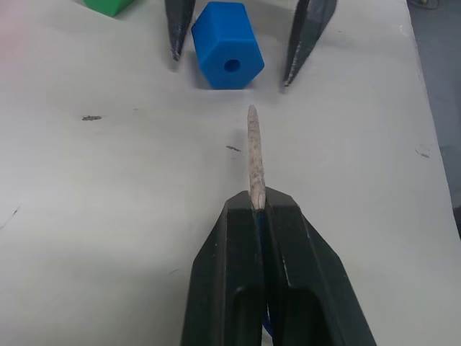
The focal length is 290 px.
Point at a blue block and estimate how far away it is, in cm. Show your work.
Position in the image: (229, 57)
Edges: (197, 55), (253, 35)
Span in pixels = √((253 - 197)² + (55 - 35)²) = 59 px
True span ≈ 2.7 cm
Distance = focal length · true span / span in pixels = 290 · 2.7 / 59 = 13.3 cm
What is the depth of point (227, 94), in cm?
14.8
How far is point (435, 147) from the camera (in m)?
0.15
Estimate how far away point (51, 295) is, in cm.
9.0
